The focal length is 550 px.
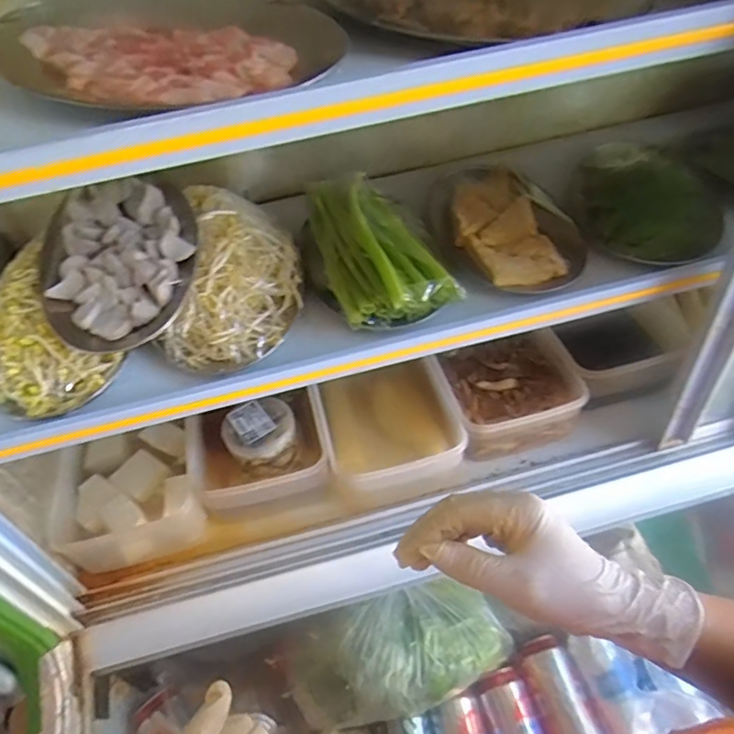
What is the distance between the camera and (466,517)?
0.32 metres

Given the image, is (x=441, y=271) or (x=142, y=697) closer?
(x=441, y=271)

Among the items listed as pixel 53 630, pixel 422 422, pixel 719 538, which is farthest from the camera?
pixel 719 538

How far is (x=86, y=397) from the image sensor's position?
53.3 centimetres

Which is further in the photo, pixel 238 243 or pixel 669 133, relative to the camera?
pixel 669 133

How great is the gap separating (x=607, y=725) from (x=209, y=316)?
66.5cm

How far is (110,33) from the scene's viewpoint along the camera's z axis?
1.571 feet

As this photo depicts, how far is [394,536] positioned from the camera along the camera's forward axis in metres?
0.67

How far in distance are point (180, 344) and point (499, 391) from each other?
0.41 m

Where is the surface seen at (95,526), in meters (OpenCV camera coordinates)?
(-0.333, 0.195, 0.681)

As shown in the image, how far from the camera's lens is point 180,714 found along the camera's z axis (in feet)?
2.30

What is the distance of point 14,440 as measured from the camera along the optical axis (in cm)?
50.8

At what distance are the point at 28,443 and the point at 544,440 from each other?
0.59 m

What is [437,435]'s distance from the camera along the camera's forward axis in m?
0.72

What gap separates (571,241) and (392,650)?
0.52 m

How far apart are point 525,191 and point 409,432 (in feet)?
1.11

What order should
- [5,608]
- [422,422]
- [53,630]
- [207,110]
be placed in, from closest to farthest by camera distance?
1. [207,110]
2. [5,608]
3. [53,630]
4. [422,422]

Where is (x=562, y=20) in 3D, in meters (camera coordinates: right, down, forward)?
(0.155, -0.275, 0.440)

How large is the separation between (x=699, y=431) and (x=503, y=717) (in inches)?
16.99

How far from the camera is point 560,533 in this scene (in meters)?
0.30

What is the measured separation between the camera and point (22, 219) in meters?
0.70

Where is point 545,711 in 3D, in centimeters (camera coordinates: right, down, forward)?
(22.2, 42.8, 68.9)

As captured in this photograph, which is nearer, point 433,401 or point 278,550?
point 278,550
